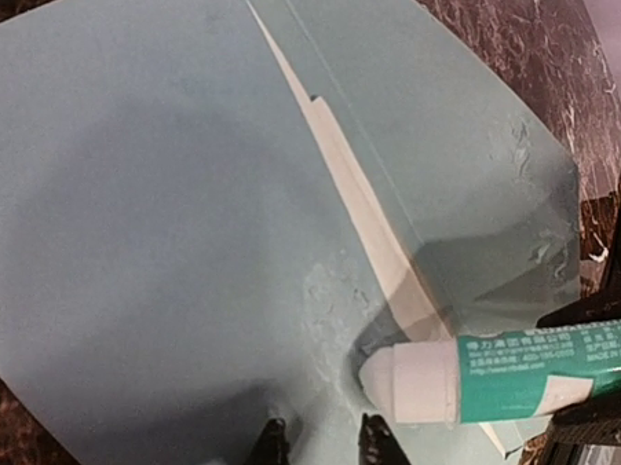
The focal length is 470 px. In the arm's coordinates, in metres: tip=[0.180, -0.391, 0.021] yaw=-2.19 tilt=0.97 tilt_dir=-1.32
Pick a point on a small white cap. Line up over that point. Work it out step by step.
Small white cap: at (411, 377)
Going straight down, the gripper lands at: (326, 436)
Offset right in the picture ≈ 0.021 m
Offset up in the picture ≈ 0.011 m
Picture right, in the arm's axes = (cos(yaw), sin(yaw)) = (cos(-2.19), sin(-2.19)) = (-0.580, -0.814)
Picture up, in the arm's axes = (-sin(yaw), cos(yaw)) = (0.814, -0.580)
Move = offset right × picture right + offset up × picture up = 0.021 × (-0.580, -0.814) + 0.011 × (0.814, -0.580) = (-0.003, -0.023) m
New position = tip + move = (0.180, -0.391) + (-0.003, -0.023) = (0.177, -0.414) m
Distance to move = √((-0.003)² + (-0.023)²) = 0.023 m
Lined up before moving (within 0.02 m)? 0.023 ≥ 0.02, so no
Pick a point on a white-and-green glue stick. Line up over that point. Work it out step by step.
White-and-green glue stick: at (514, 376)
Going straight down, the gripper lands at: (326, 436)
Offset right in the picture ≈ 0.035 m
Offset up in the picture ≈ 0.010 m
Picture right, in the arm's axes = (cos(yaw), sin(yaw)) = (cos(-2.19), sin(-2.19)) = (-0.580, -0.814)
Picture up, in the arm's axes = (-sin(yaw), cos(yaw)) = (0.814, -0.580)
Move = offset right × picture right + offset up × picture up = 0.035 × (-0.580, -0.814) + 0.010 × (0.814, -0.580) = (-0.012, -0.034) m
New position = tip + move = (0.180, -0.391) + (-0.012, -0.034) = (0.168, -0.425) m
Distance to move = √((-0.012)² + (-0.034)²) = 0.036 m
Lined up before moving (within 0.02 m)? 0.036 ≥ 0.02, so no
